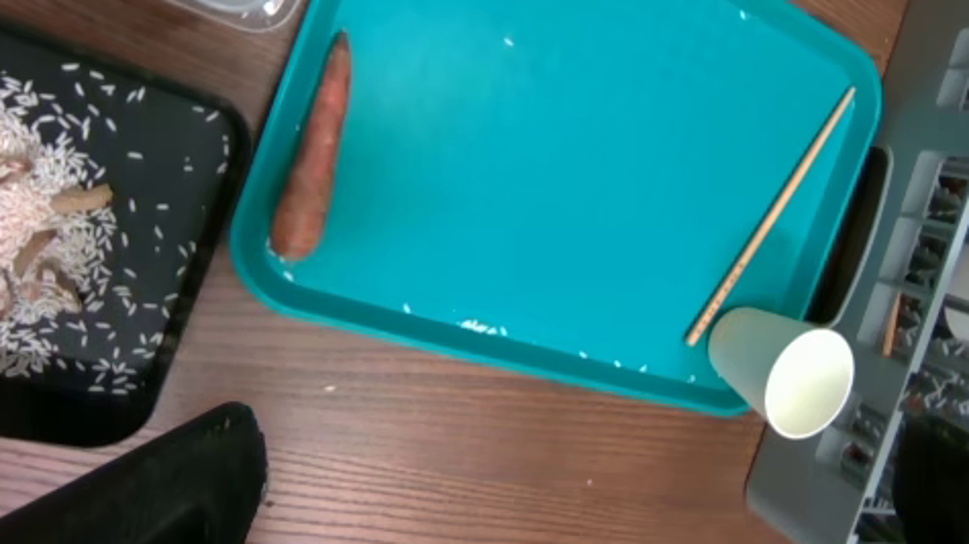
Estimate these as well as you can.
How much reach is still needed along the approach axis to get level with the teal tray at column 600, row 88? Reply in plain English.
The approach-axis offset between the TCP and the teal tray at column 600, row 88 is 14.1 inches.
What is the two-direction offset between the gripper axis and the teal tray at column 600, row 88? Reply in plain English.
The in-plane displacement from the gripper axis to the teal tray at column 600, row 88 amounts to 0.5 inches right and 2.0 inches down.
